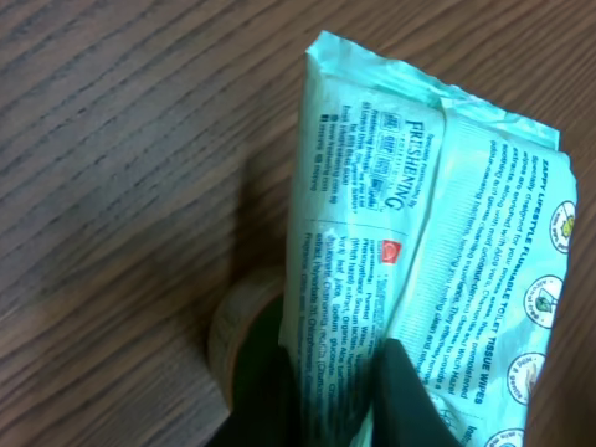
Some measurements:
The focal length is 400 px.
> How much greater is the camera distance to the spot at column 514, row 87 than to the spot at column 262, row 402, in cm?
17.7 centimetres
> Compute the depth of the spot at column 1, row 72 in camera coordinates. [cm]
15.5 centimetres
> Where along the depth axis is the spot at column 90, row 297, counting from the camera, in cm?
16.3 centimetres
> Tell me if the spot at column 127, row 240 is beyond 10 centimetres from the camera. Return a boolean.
true
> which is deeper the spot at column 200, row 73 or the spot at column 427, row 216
the spot at column 200, row 73
